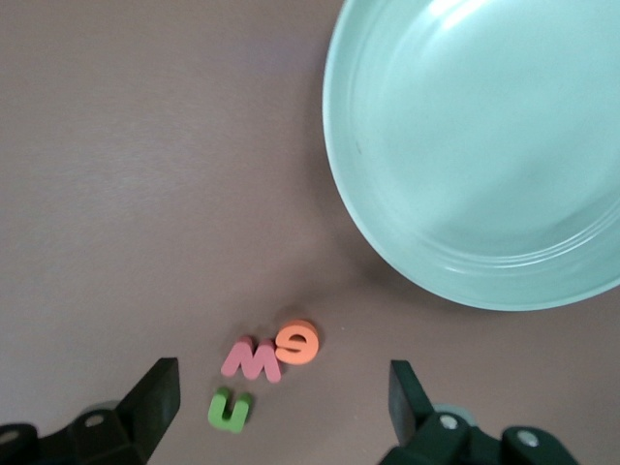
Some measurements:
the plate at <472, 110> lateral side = Right.
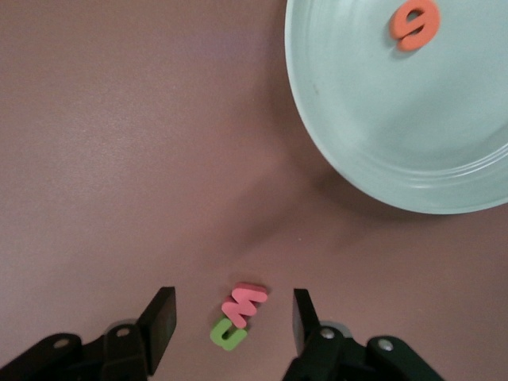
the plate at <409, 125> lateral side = Right.
